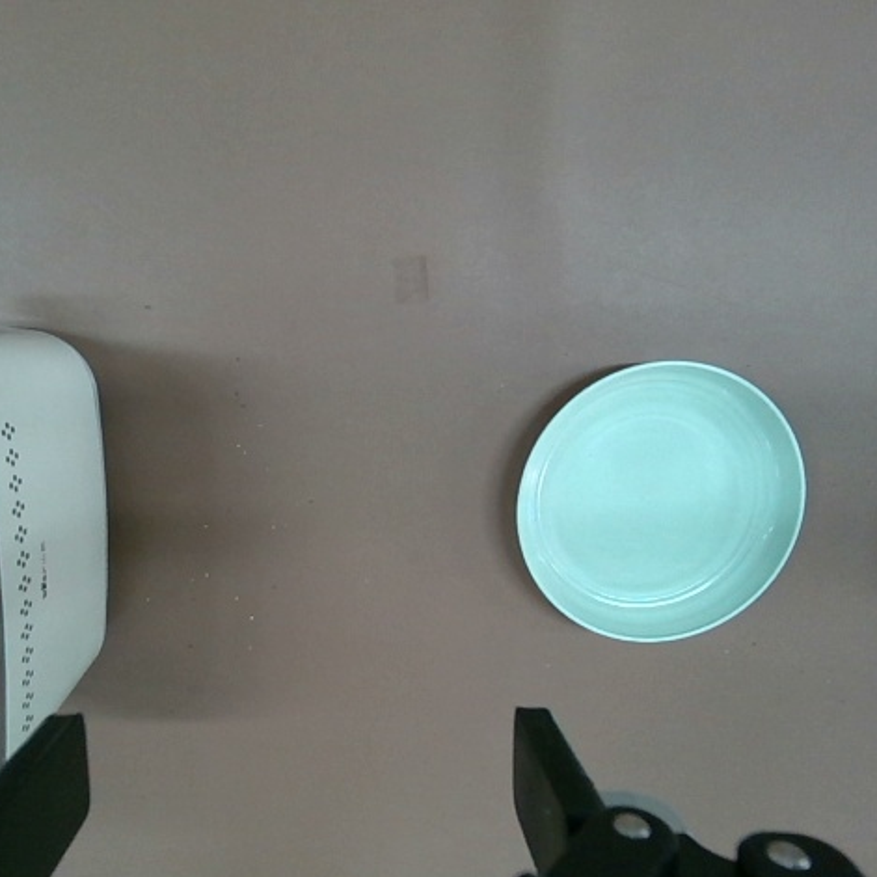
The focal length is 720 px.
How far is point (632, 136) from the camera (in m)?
0.47
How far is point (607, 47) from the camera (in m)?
0.46
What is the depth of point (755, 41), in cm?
45.9
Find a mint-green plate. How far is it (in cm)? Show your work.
Pixel: (661, 494)
Endpoints: (556, 606), (765, 397)
Span in pixels = √((765 - 556)² + (606 - 397)²) = 296 px
True span ≈ 20.0 cm
Depth = focal length × true span / span in pixels = 720 × 20.0 / 296 = 48.6 cm
